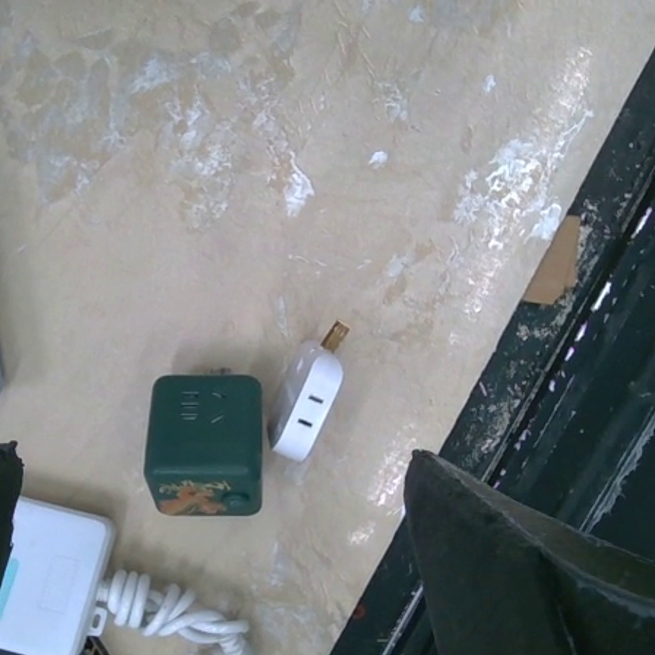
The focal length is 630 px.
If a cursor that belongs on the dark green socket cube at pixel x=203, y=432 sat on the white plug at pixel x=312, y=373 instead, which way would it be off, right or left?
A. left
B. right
B
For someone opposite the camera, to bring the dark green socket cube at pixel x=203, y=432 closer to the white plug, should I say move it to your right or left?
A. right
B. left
B
